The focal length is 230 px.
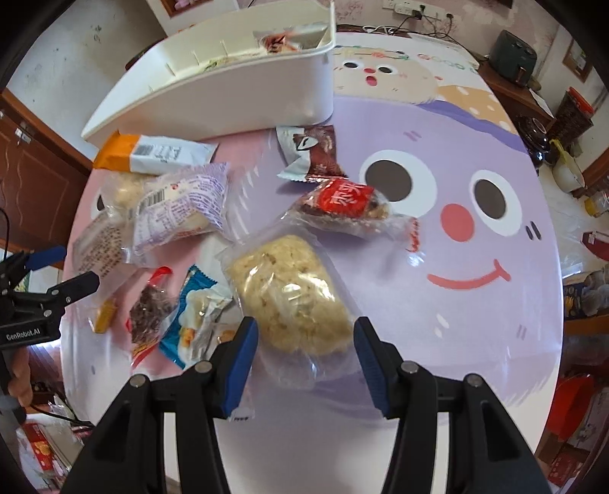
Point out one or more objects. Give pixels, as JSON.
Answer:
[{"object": "clear-wrapped pale rice cake", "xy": [289, 292]}]

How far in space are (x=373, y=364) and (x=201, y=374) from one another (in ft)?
0.215

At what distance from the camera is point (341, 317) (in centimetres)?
12.7

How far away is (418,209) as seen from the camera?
0.528 ft

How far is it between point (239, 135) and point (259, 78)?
79 millimetres

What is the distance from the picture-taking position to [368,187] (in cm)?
13.3

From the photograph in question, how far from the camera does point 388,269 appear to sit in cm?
15.4

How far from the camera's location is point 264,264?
0.442 ft

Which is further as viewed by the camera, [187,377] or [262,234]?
[262,234]

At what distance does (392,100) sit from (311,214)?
0.593 ft

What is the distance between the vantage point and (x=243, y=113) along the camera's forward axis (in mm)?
170

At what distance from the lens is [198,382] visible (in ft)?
0.215

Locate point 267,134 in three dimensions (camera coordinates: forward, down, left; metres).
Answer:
(0.197, -0.122, 0.036)

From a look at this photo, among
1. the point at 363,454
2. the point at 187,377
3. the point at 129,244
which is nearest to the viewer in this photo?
the point at 187,377

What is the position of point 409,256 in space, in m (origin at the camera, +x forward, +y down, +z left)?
(0.154, -0.004, -0.074)

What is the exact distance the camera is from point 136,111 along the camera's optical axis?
141mm

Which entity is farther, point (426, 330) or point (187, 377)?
point (426, 330)

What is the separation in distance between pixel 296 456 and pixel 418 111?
332 millimetres
